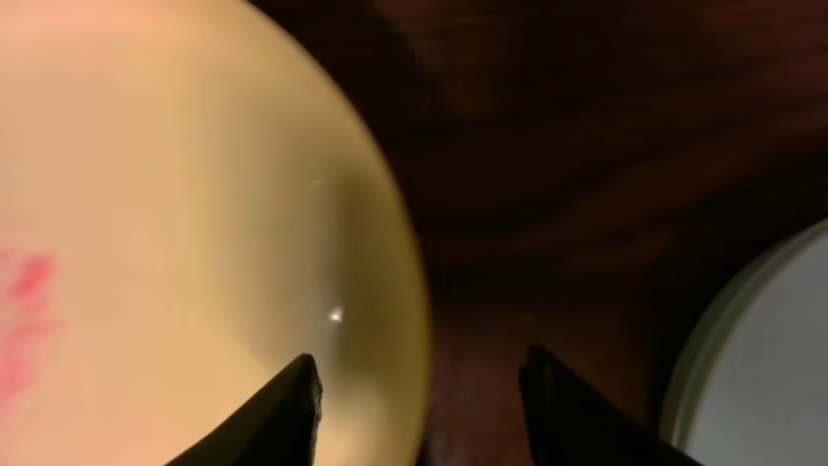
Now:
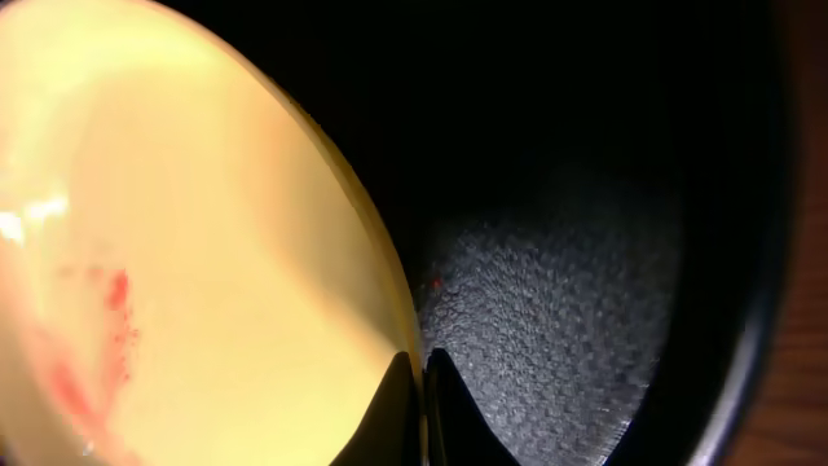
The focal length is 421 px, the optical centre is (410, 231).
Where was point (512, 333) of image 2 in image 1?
out of view
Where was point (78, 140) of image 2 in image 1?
out of view
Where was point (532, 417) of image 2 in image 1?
out of view
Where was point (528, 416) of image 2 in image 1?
out of view
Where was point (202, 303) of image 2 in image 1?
out of view
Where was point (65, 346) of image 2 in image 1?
out of view
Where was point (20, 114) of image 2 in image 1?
out of view
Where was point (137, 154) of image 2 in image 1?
out of view
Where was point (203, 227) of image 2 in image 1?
out of view
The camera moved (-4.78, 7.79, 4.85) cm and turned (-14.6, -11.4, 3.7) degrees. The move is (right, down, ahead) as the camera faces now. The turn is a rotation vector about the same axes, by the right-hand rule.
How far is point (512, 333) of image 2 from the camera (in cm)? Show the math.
In image 1: out of view, so can't triangulate
Depth by eye ≈ 13.0 cm
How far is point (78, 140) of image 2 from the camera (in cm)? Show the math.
In image 1: out of view, so can't triangulate
Depth by eye ≈ 13.4 cm
